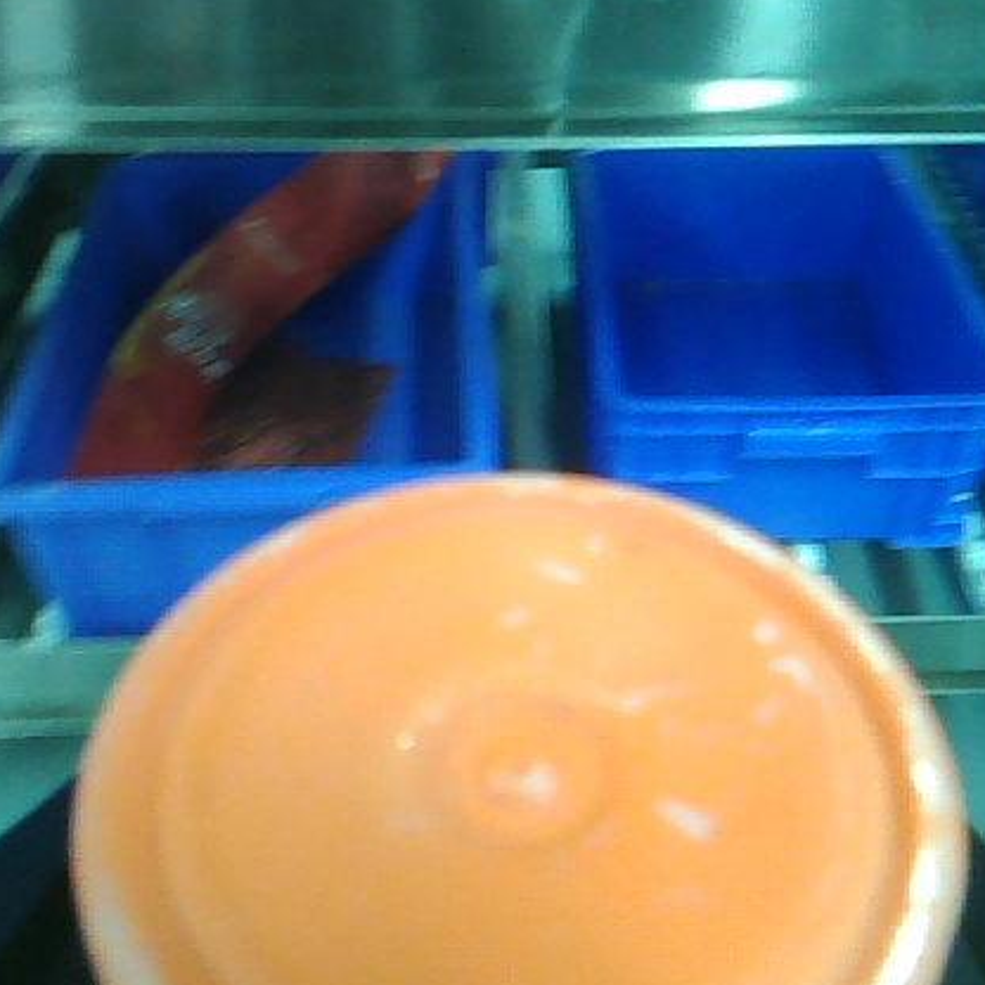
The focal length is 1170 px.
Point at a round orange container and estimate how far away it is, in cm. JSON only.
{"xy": [519, 770], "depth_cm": 8.8}
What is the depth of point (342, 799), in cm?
8.8
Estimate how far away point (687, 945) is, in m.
0.08
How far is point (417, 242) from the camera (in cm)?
114.2
